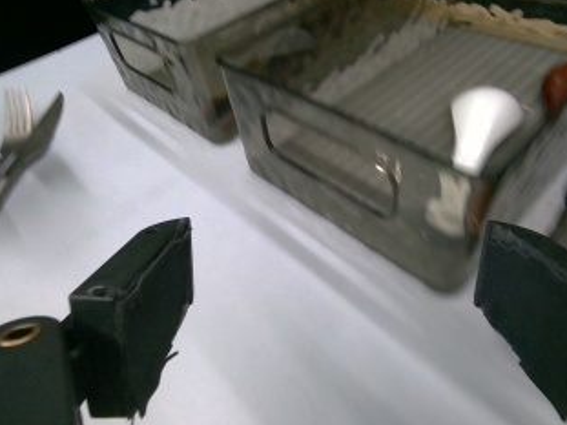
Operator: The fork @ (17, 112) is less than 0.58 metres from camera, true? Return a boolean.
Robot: True
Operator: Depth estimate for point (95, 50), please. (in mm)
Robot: About 435 millimetres from the camera.
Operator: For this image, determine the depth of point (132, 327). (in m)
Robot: Somewhere near 0.066 metres.
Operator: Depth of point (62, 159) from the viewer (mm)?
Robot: The depth is 305 millimetres.
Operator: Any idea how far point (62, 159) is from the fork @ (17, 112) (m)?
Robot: Approximately 0.078 metres.
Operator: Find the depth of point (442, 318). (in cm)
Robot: It's roughly 17.3 centimetres from the lens.
